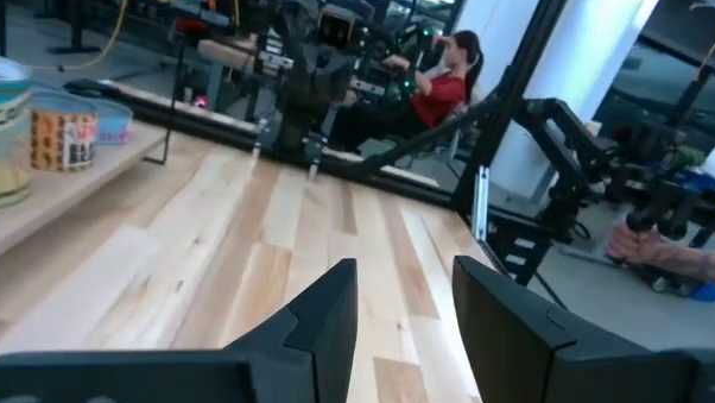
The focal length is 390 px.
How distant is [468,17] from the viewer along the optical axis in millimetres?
2845

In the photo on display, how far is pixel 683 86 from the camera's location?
12.827ft

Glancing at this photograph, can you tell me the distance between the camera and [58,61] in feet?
9.628

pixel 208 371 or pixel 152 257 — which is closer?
pixel 208 371

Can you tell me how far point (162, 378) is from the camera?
36mm

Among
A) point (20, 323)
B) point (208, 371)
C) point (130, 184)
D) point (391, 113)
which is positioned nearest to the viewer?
point (208, 371)

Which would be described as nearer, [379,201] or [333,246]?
[333,246]

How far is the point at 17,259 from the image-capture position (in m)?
0.320

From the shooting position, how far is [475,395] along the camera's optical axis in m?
0.343

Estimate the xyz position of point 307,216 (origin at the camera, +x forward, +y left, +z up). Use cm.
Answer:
(55.7, 7.2, -2.2)

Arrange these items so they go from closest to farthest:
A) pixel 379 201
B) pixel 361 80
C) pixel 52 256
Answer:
pixel 52 256
pixel 361 80
pixel 379 201

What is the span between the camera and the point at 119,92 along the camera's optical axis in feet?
2.354

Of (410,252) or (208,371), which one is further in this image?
(410,252)

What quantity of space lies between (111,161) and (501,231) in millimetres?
723

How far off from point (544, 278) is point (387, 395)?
285.9 centimetres

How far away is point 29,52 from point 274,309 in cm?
363.6

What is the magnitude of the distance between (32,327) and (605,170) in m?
0.826

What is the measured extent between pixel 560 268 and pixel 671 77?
256.9 cm

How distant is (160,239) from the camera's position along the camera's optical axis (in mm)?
404

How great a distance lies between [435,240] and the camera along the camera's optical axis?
0.630 metres

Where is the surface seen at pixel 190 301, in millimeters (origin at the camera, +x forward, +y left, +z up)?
(339, 146, -88)

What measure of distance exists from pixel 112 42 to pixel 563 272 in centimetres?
451.1

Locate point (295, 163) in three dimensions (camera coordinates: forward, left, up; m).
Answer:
(0.734, 0.117, 0.072)
